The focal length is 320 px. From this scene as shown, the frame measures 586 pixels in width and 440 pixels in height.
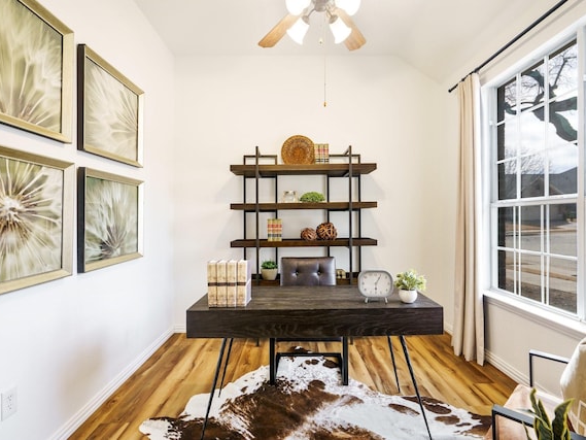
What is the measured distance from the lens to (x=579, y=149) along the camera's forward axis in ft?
6.31

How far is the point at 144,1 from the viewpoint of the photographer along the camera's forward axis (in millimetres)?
2744

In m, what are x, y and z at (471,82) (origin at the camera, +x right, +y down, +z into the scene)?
(1.58, -1.21, 2.77)

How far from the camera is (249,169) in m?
3.25

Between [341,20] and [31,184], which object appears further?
[341,20]

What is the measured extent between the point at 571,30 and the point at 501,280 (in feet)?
6.31

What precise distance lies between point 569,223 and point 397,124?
1994 millimetres

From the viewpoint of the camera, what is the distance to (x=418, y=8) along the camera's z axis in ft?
9.09

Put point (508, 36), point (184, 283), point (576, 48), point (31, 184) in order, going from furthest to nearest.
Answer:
point (184, 283)
point (508, 36)
point (576, 48)
point (31, 184)

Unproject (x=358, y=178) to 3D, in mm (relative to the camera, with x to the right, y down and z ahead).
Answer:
(742, -462, 3537)

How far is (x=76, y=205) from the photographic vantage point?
1.99 metres

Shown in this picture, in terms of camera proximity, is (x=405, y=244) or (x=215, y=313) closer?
(x=215, y=313)

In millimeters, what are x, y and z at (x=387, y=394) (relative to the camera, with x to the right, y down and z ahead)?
(665, 1220, 2204)

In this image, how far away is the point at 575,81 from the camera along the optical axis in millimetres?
2023

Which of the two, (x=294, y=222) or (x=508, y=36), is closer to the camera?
(x=508, y=36)

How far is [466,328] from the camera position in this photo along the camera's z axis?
2773 millimetres

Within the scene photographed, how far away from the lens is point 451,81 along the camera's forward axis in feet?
10.7

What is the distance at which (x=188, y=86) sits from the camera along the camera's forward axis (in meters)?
3.61

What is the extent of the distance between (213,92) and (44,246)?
98.8 inches

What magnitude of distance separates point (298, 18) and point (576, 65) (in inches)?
72.5

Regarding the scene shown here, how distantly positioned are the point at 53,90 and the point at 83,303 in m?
1.27

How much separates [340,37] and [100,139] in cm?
179

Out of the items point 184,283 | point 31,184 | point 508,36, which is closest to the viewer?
point 31,184
